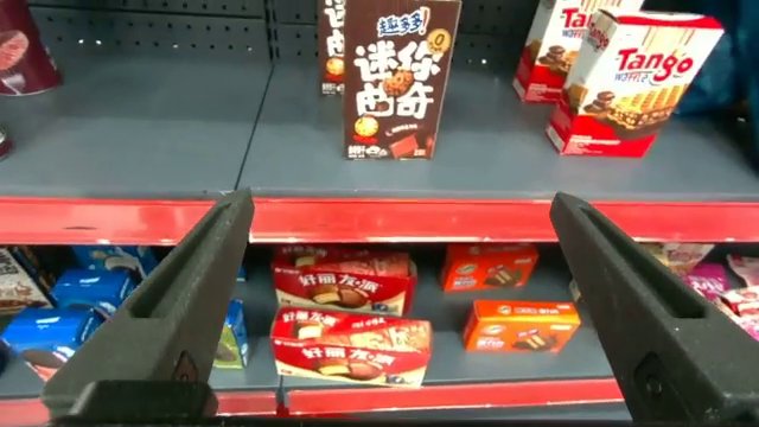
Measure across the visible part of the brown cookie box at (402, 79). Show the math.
True size ≈ 9.2 cm
Edges: (344, 78), (446, 80)
Size in pixels = √((446 − 344)² + (80 − 78)²) = 102 px
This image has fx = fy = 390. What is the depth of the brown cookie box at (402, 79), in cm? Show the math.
Depth = focal length × true size / size in pixels = 390 × 9.2 / 102 = 35.2 cm
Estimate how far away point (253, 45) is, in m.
0.53
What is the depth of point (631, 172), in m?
0.41
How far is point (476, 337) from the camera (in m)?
0.67
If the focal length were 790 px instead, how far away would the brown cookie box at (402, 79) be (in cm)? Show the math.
Depth = focal length × true size / size in pixels = 790 × 9.2 / 102 = 71.3 cm
